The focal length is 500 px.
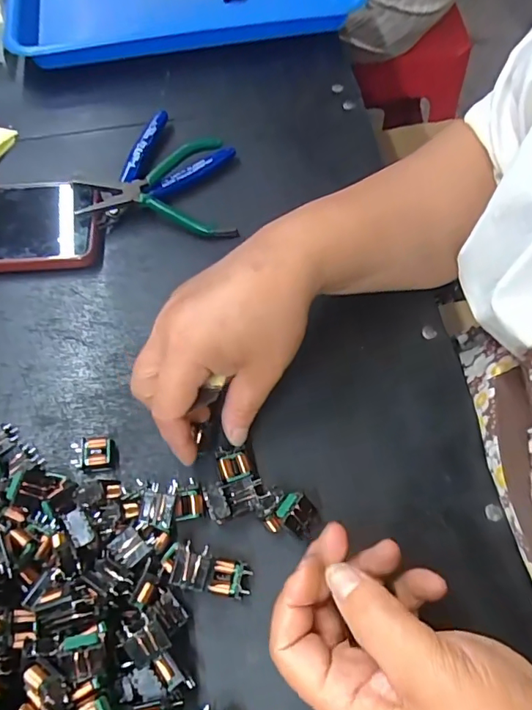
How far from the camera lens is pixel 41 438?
0.306 metres

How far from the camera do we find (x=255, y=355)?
0.255 metres

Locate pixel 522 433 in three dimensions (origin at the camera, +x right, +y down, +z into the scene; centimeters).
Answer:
(14.2, 4.5, 27.5)

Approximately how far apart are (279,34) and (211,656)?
507mm

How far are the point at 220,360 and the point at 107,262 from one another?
6.54 inches

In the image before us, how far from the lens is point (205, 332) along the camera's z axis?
0.246m

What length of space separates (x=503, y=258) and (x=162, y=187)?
255 millimetres

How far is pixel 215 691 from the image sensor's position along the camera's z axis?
0.240m

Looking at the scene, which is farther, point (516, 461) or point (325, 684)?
point (516, 461)

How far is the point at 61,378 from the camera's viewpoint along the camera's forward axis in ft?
1.075

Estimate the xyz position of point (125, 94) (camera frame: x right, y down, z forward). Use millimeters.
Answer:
(-126, -231, 463)

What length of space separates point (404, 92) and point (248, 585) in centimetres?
91.2

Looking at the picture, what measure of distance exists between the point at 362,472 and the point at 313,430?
0.039 m

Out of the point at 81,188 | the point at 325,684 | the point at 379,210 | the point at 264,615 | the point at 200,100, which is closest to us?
the point at 325,684

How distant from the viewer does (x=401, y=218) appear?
301 millimetres

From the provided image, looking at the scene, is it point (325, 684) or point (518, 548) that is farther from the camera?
point (518, 548)

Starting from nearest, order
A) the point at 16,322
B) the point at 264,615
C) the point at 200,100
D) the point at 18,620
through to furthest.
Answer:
1. the point at 18,620
2. the point at 264,615
3. the point at 16,322
4. the point at 200,100

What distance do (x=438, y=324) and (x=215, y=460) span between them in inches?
7.06

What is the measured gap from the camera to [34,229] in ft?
1.221

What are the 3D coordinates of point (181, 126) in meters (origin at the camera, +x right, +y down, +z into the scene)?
(-0.073, -0.193, 0.439)

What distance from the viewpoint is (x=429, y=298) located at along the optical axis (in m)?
0.352

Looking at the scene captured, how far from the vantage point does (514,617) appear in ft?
0.838

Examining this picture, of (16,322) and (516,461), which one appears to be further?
(16,322)
